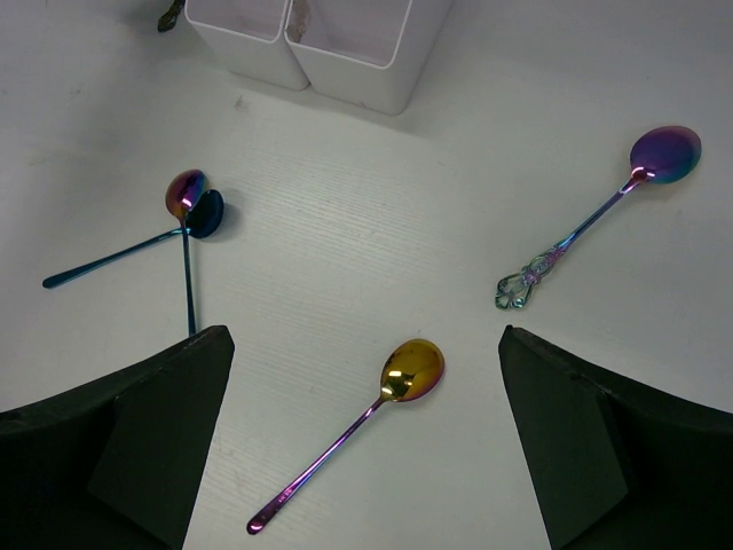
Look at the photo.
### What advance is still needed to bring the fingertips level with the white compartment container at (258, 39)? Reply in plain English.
Only counting the approach direction, the white compartment container at (258, 39) is forward of the fingertip plane by 29.0 centimeters.

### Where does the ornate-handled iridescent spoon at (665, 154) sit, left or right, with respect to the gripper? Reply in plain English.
With the gripper as reference, the ornate-handled iridescent spoon at (665, 154) sits to the right.

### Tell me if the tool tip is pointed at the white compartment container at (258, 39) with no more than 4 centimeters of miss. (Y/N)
N

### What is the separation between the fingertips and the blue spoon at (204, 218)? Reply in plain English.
The straight-line distance between the gripper tips and the blue spoon at (204, 218) is 28.6 centimeters.

